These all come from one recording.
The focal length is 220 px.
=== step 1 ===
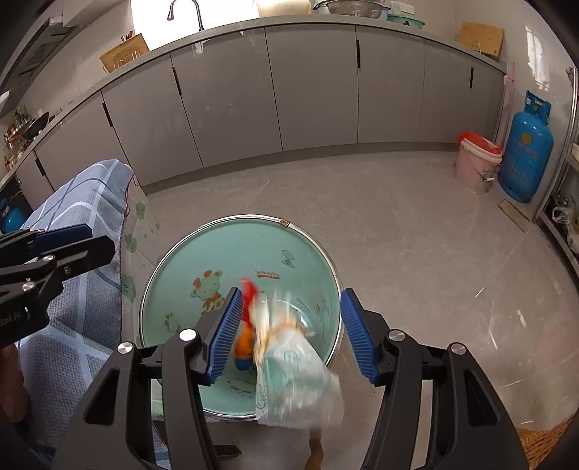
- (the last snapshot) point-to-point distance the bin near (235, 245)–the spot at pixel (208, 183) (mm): 959
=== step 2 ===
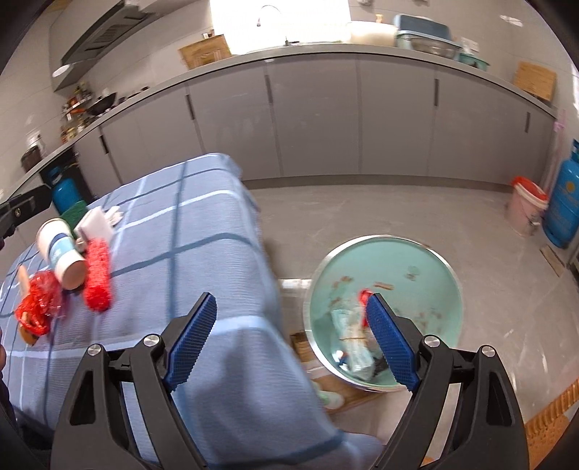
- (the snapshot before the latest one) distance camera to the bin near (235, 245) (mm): 278
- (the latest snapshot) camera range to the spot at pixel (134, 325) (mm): 151
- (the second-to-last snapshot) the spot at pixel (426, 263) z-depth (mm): 650
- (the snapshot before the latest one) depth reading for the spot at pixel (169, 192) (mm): 1119
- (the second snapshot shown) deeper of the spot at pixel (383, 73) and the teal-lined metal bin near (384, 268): spot at pixel (383, 73)
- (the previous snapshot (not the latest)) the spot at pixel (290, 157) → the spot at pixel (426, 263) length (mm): 832
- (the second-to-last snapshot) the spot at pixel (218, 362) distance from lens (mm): 68
